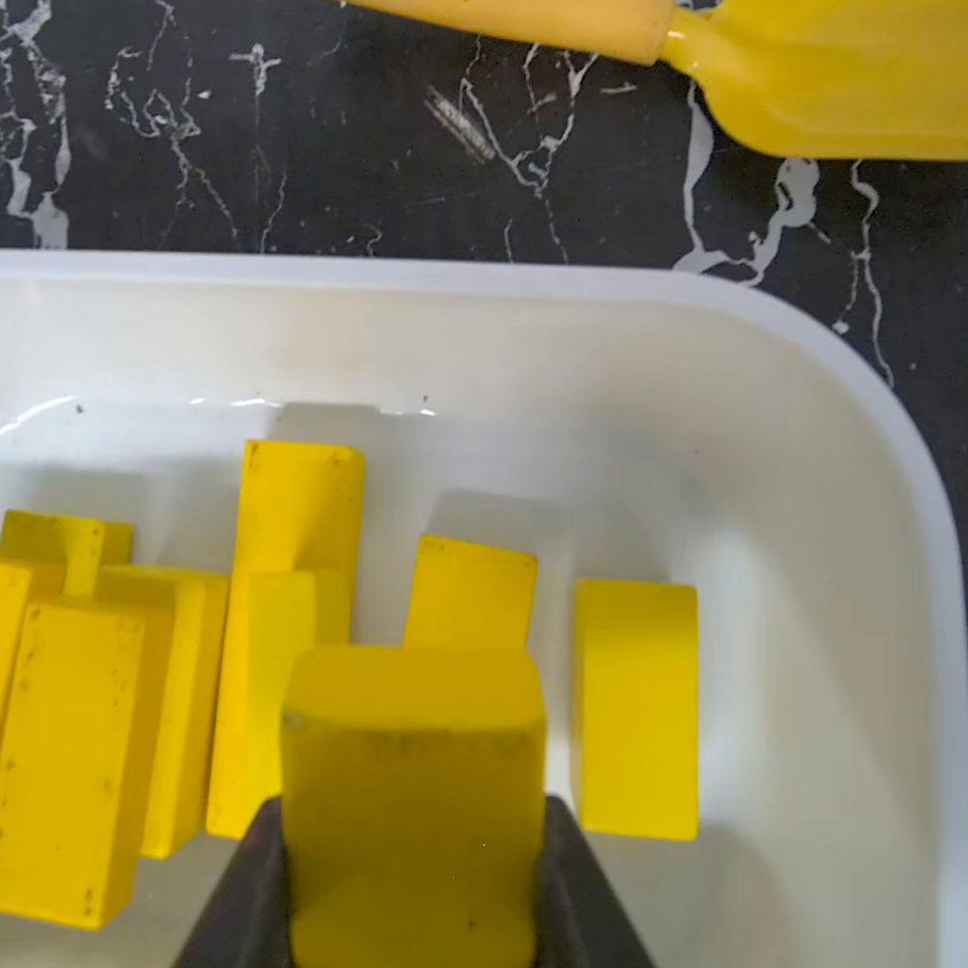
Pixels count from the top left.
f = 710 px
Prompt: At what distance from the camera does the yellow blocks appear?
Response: Around 0.152m.

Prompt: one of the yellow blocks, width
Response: About 0.032m across.

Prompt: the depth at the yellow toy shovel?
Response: It's roughly 0.190m from the lens.

